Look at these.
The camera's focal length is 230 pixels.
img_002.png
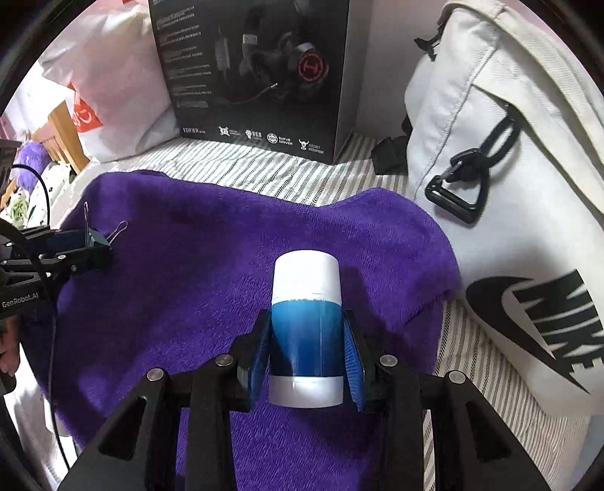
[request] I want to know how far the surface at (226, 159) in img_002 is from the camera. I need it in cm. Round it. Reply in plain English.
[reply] The surface at (226, 159) in img_002 is at a depth of 22 cm.
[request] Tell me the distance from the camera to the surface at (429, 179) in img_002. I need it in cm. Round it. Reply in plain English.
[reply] The distance from the camera to the surface at (429, 179) in img_002 is 11 cm.
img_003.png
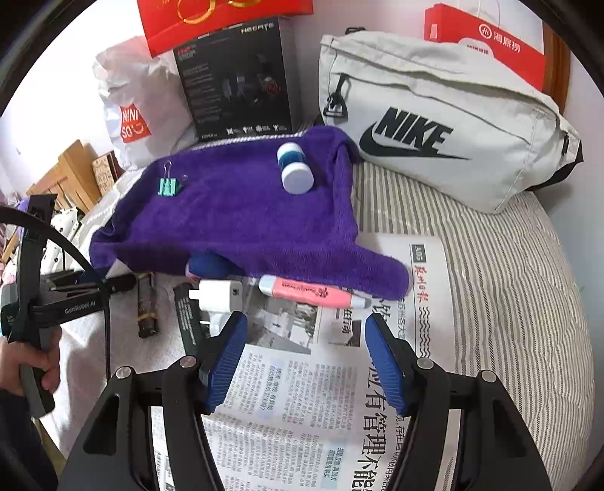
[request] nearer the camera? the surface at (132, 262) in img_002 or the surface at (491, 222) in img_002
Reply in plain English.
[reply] Of the surface at (132, 262) in img_002 and the surface at (491, 222) in img_002, the one in front from the camera's view is the surface at (491, 222) in img_002.
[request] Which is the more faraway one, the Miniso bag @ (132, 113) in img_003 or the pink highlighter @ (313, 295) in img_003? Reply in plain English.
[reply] Comparing how far the Miniso bag @ (132, 113) in img_003 and the pink highlighter @ (313, 295) in img_003 are from the camera, the farther is the Miniso bag.
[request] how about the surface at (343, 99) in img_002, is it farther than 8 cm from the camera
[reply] yes
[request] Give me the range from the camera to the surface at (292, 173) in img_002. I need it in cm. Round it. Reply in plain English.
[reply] The photo places the surface at (292, 173) in img_002 at a depth of 21 cm.
